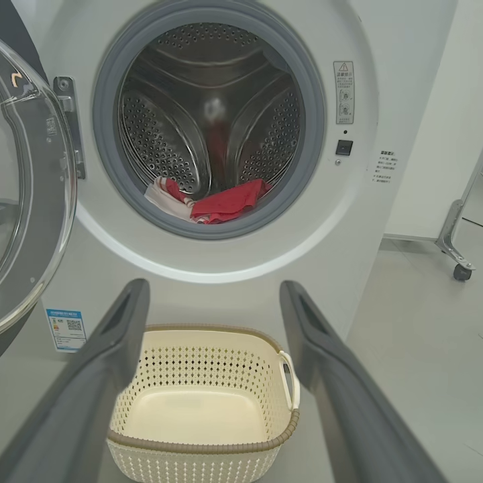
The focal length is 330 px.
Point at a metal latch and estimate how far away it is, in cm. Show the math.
Position in the image: (63, 82)
Edge pixels: (61, 76), (80, 179)
Apparent span = sqrt((80 - 61)^2 + (179 - 76)^2) = 105 px
Physical span ≈ 13.8 cm
Depth = focal length * physical span / apparent span = 330 * 13.8 / 105 = 43.4 cm
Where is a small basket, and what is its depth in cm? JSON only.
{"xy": [206, 414], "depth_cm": 60.4}
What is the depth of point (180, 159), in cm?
78.5
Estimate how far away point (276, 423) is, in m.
0.530
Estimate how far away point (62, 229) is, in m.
0.350
